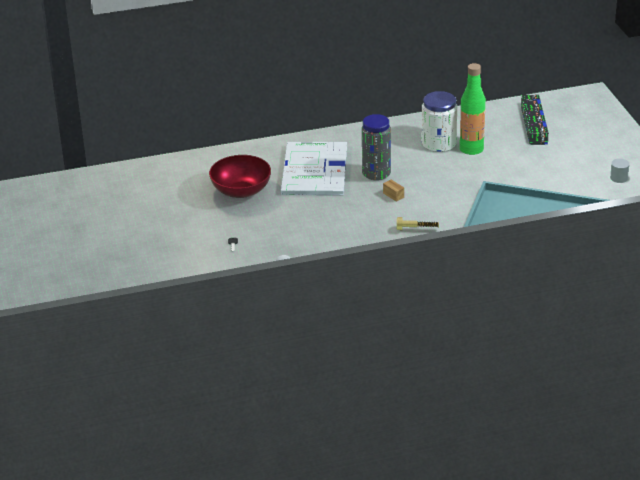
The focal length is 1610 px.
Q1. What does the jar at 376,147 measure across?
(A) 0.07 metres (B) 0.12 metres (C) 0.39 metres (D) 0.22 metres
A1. A

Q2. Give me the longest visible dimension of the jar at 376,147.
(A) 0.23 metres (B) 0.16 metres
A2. B

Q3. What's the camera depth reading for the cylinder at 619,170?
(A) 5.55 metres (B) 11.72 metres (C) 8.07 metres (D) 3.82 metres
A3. D

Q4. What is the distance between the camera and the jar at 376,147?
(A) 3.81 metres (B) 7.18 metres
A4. A

